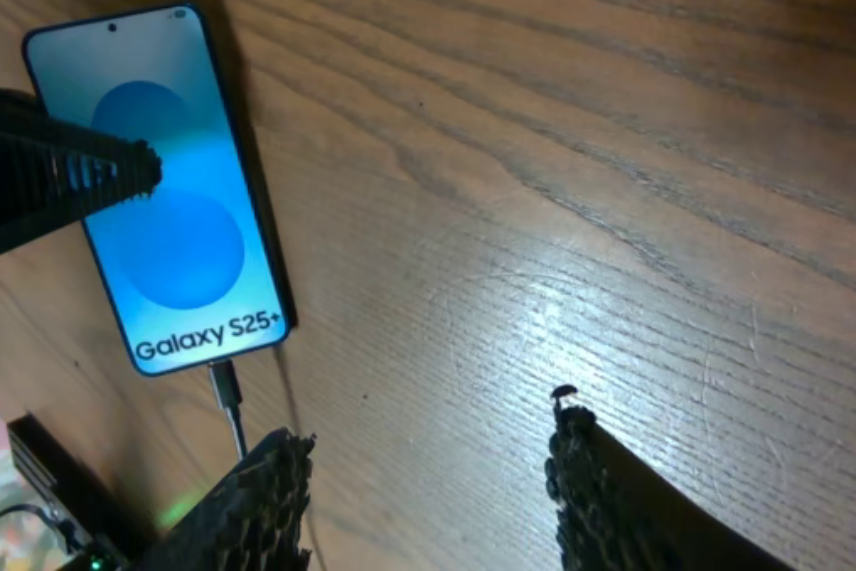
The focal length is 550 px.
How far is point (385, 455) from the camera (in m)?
0.255
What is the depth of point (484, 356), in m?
0.207
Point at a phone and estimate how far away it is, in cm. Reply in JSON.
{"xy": [122, 71], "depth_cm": 22.1}
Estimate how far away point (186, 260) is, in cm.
24.6
